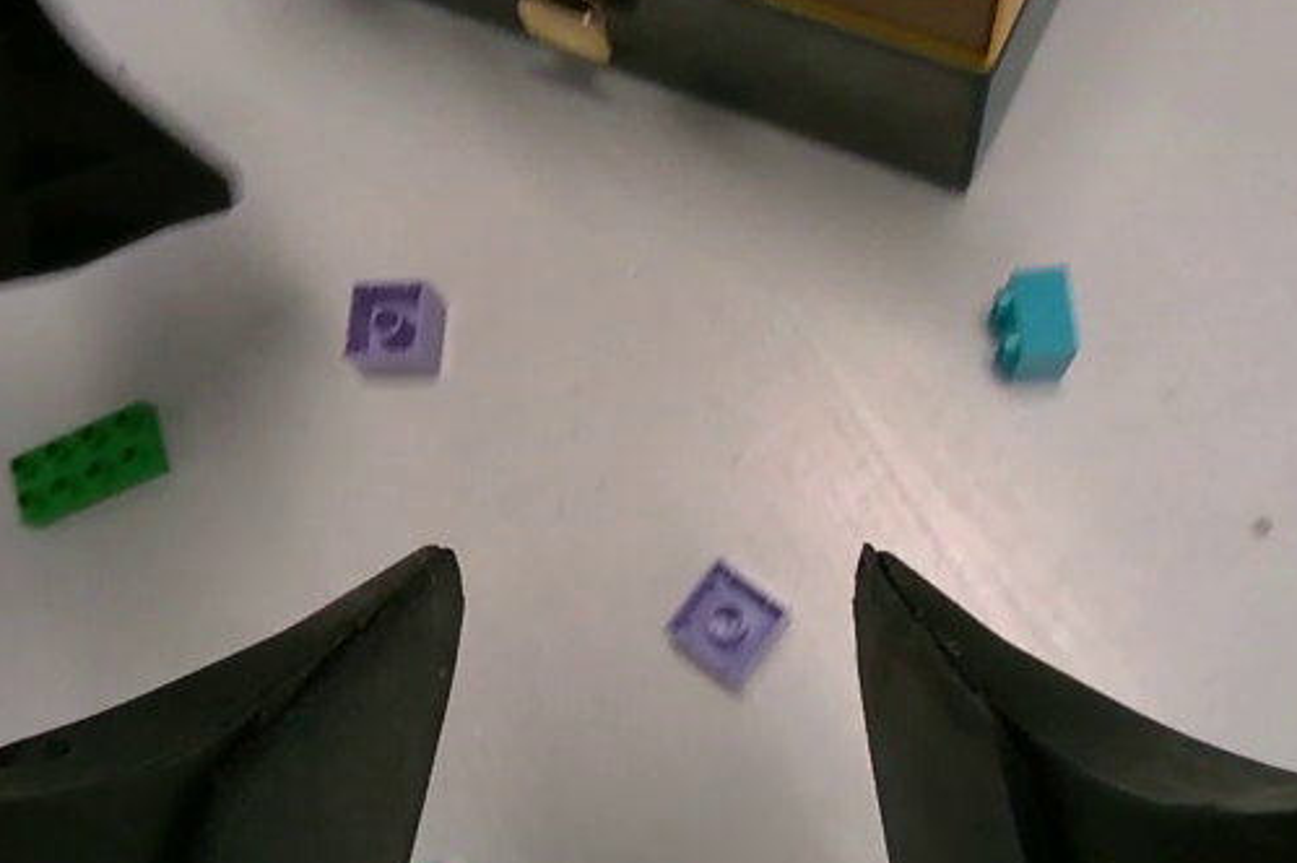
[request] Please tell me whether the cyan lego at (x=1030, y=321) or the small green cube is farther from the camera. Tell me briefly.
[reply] The more distant is the small green cube.
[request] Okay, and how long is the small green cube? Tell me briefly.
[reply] 6.3cm.
